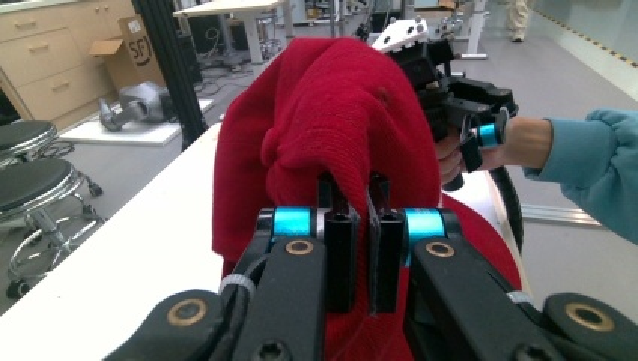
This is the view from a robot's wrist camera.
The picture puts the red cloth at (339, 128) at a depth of 96 mm.
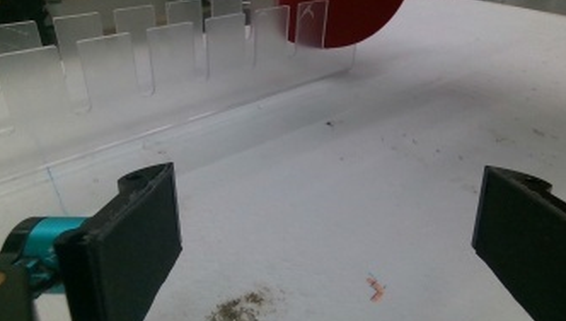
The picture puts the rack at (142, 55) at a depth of 233 mm.
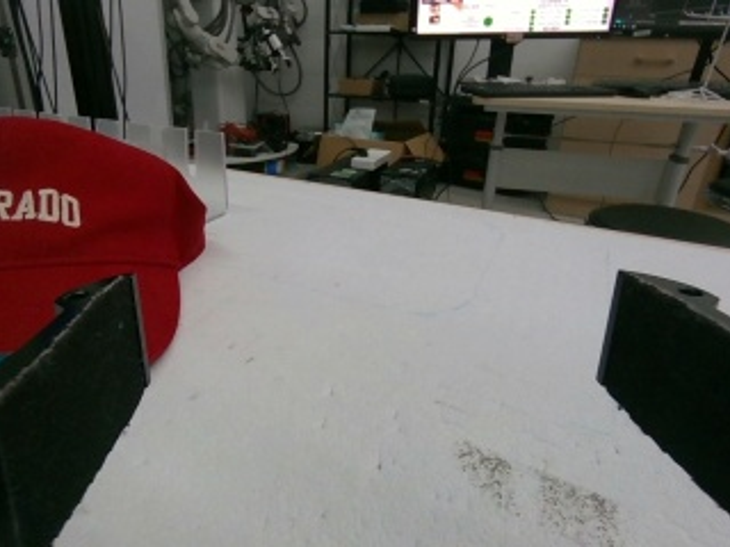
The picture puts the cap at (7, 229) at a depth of 241 mm.
